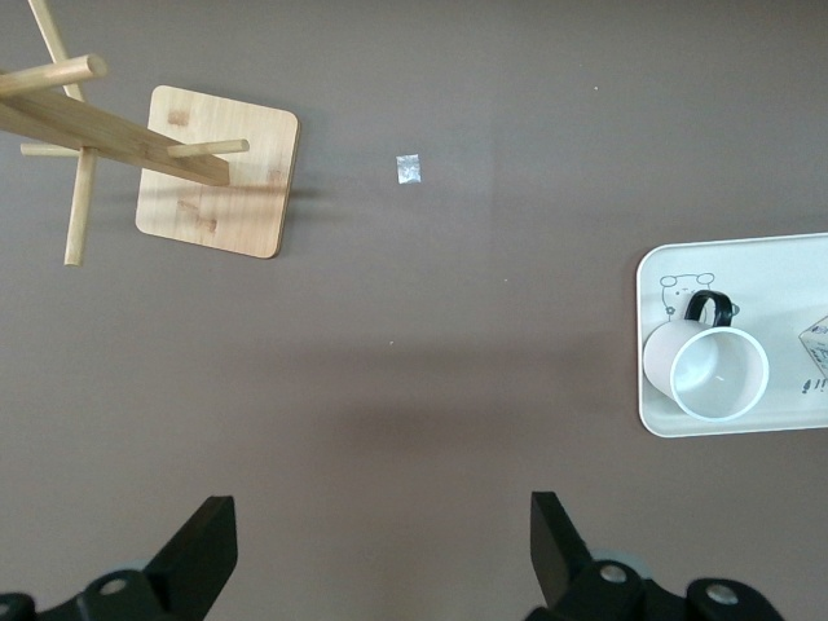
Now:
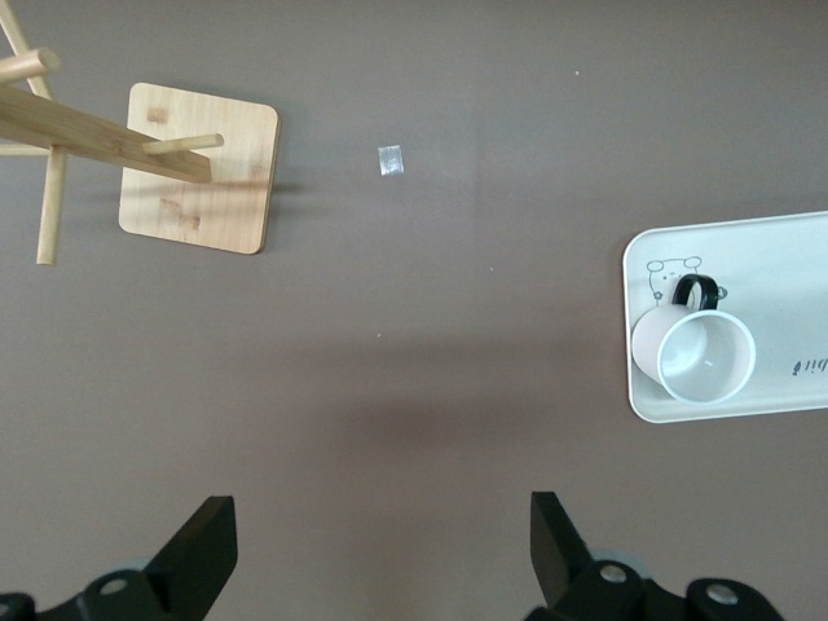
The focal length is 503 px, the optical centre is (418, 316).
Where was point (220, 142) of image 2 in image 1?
[246, 148]
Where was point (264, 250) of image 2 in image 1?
[279, 254]
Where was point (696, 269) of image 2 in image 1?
[709, 285]
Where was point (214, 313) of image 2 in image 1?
[227, 316]
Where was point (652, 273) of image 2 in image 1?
[665, 288]
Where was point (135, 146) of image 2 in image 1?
[160, 149]
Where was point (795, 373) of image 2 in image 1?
[804, 391]
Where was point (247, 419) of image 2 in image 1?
[257, 423]
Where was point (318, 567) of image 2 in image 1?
[323, 573]
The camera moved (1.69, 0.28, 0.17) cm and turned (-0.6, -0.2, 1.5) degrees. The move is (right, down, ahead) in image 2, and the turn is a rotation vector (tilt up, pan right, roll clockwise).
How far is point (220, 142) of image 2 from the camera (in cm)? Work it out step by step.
Match in image 1: (246, 148)
Lens distortion: small
With the camera's turn undone = (246, 148) rotated by (0.6, 0.2, -1.5) degrees = (243, 147)
Disparity in x = 243 - 220 = 23 px
Pixels from centre = 243 - 418 = -175 px
Depth = (focal length * move right - pixels from centre * move ahead) / disparity = (503 * 1.69 - (-175) * 0.17) / 23 = (850.07 - (-29.75)) / 23 = 879.82 / 23 = 38.3 cm
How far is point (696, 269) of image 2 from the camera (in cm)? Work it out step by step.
Match in image 1: (709, 285)
Lens distortion: small
With the camera's turn undone = (709, 285) rotated by (0.6, 0.2, -1.5) degrees = (711, 272)
Disparity in x = 711 - 696 = 15 px
Pixels from centre = 711 - 418 = 293 px
Depth = (focal length * move right - pixels from centre * move ahead) / disparity = (503 * 1.69 - 293 * 0.17) / 15 = (850.07 - 49.81) / 15 = 800.26 / 15 = 53.4 cm
